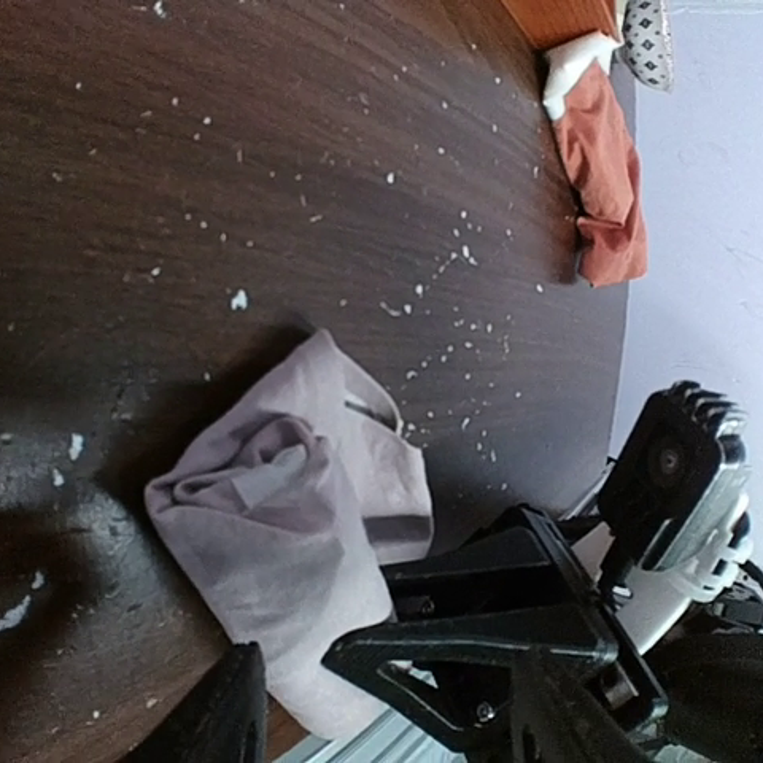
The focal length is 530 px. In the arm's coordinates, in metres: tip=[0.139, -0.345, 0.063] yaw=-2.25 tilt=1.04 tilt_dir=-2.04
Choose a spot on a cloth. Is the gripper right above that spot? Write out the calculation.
Cloth: at (299, 493)
Spot straight below the gripper: (256, 608)
Error right in the picture ≈ 0.011 m
Error up in the picture ≈ 0.027 m
Picture right, in the arm's axes = (cos(yaw), sin(yaw)) = (cos(-2.25), sin(-2.25)) = (-0.628, -0.778)
Picture up, in the arm's axes = (-sin(yaw), cos(yaw)) = (0.778, -0.628)
Move = error right * picture right + error up * picture up = 0.011 * (-0.628, -0.778) + 0.027 * (0.778, -0.628) = (0.014, -0.026) m
Target = tip + move = (0.139, -0.345) + (0.014, -0.026) = (0.153, -0.371) m
Length of the move = sqrt(0.014^2 + (-0.026)^2) = 0.030 m
Lined up (within 0.02 m)? 0.030 >= 0.02, so no
